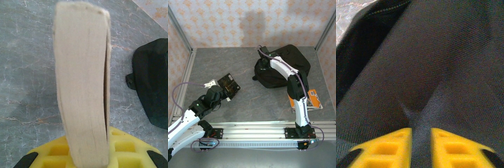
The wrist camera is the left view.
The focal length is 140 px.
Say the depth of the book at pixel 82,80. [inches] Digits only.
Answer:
1.8
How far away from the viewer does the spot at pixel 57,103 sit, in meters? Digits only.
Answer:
0.260
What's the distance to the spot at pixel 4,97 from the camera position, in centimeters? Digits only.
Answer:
22.1
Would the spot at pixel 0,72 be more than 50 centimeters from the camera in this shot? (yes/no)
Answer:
no
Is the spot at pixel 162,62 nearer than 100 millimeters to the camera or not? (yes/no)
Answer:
no
